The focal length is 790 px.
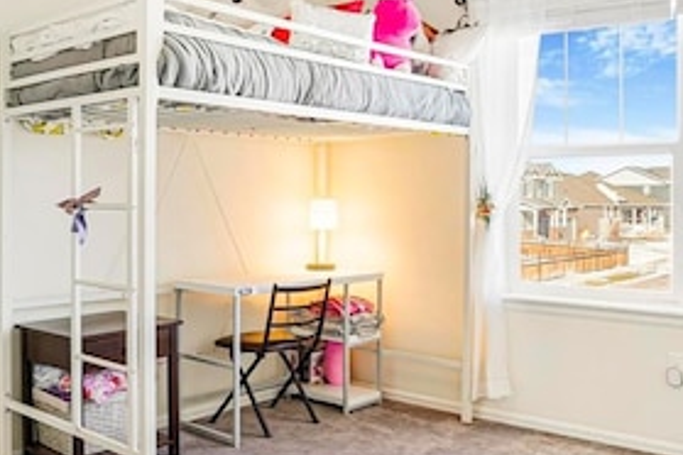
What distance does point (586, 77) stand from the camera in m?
3.96

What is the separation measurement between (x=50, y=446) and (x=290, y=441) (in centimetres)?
107

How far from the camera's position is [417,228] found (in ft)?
14.7

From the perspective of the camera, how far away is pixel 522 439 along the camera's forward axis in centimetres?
387

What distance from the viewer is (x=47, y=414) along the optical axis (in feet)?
10.5

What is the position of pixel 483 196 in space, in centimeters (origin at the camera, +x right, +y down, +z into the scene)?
(73, -16, 407)

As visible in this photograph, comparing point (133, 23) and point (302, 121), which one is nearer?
point (133, 23)

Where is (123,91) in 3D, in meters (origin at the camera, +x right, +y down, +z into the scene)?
(-0.73, -0.46, 2.62)

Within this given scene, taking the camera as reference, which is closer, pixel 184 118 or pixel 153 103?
pixel 153 103

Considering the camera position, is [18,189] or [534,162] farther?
[534,162]

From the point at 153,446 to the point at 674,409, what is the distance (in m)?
2.33

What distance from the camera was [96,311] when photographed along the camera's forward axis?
370 cm

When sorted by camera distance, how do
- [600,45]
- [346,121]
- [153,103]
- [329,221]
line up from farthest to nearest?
[329,221] > [600,45] > [346,121] > [153,103]

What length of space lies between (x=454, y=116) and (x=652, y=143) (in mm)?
941

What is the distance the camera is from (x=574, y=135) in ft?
13.1

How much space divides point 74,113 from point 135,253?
623mm

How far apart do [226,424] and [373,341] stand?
935 millimetres

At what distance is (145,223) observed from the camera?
2634 mm

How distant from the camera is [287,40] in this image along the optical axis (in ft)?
10.5

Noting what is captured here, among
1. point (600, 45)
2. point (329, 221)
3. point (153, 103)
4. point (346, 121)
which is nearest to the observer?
point (153, 103)

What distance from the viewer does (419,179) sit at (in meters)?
4.45

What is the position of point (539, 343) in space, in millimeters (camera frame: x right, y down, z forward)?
(993, 577, 4013)

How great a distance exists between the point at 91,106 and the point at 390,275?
2164 millimetres
